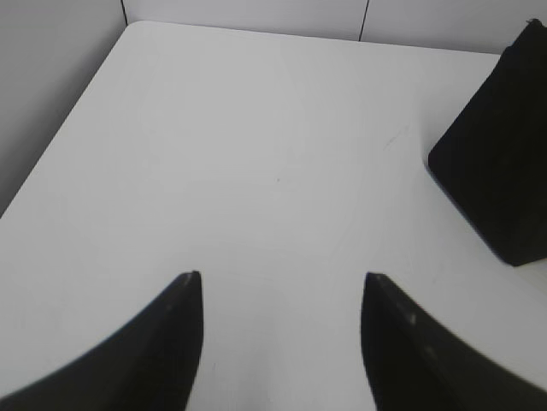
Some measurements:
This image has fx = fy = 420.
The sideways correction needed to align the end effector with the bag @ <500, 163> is 207 millimetres right.
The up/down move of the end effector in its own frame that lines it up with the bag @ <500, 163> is 45 millimetres down.
